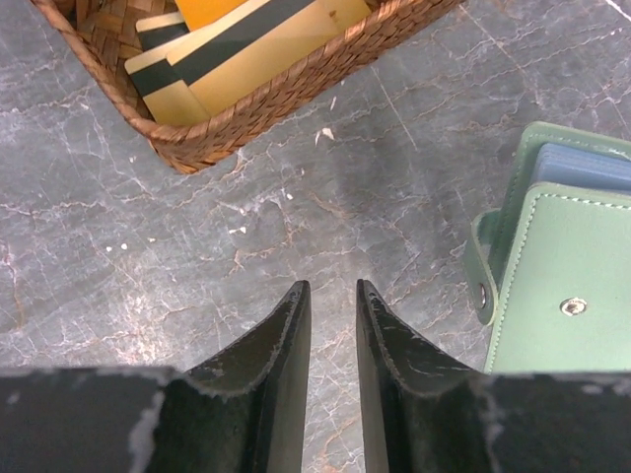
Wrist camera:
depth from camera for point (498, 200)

26.4 centimeters

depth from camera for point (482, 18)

25.8 centimeters

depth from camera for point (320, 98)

24.1 centimeters

